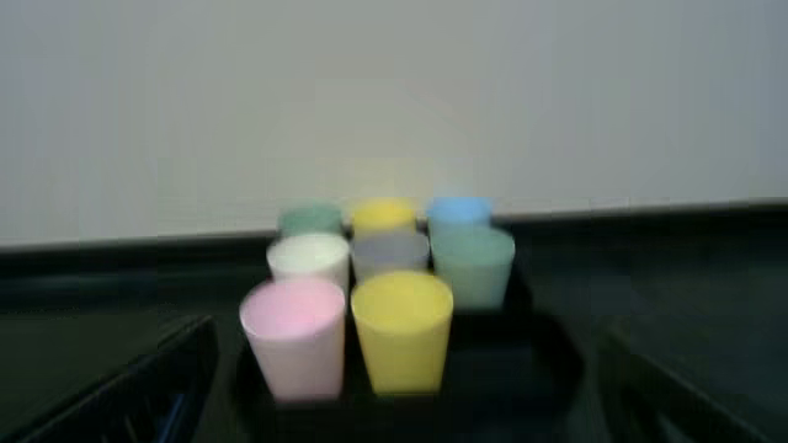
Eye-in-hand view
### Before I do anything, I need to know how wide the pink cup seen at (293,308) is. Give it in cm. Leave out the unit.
6.6

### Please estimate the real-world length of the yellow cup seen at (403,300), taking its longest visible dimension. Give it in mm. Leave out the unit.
91

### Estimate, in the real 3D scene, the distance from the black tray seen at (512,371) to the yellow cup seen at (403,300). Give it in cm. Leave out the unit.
11.5

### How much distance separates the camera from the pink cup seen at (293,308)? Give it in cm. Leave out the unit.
32.6

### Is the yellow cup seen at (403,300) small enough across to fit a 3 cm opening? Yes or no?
no

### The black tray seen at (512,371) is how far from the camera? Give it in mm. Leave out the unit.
339

